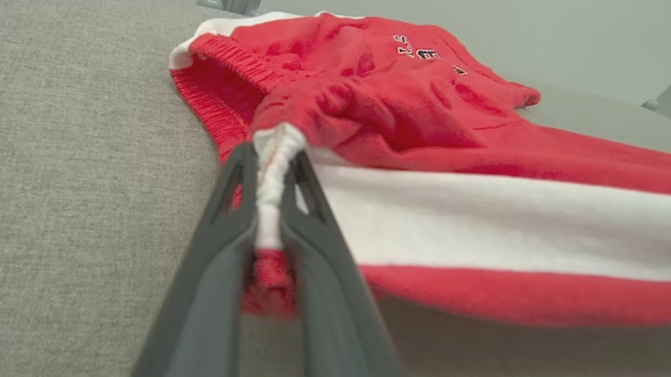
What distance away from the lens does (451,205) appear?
0.118 meters

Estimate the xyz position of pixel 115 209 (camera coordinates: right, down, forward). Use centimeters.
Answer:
(-7.8, 0.8, 15.2)

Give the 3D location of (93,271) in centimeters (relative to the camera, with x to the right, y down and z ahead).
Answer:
(-7.6, 2.7, 13.5)

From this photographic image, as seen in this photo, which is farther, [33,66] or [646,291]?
[33,66]

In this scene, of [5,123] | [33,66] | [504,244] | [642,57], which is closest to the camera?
[504,244]

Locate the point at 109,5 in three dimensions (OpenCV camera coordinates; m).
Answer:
(-0.140, -0.114, 0.251)

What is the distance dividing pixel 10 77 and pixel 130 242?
101 mm

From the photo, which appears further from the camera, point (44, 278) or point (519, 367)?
point (519, 367)

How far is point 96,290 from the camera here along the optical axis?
0.132 m

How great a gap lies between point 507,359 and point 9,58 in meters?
0.245

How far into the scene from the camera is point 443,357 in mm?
176

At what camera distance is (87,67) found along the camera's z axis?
0.640 ft

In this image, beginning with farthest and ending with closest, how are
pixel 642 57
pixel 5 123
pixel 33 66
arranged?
pixel 642 57, pixel 33 66, pixel 5 123

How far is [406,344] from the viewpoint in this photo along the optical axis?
0.564 feet

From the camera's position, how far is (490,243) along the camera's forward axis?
0.397 feet

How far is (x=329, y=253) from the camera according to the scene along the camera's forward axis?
7.7 cm

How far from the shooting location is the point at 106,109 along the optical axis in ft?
0.596

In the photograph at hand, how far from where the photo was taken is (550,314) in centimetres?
12.5

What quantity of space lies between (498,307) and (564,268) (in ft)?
0.077

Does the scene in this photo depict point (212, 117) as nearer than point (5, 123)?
No

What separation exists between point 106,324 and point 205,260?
77 mm

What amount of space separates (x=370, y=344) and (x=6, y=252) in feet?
0.397

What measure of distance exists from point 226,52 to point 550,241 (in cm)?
14.2
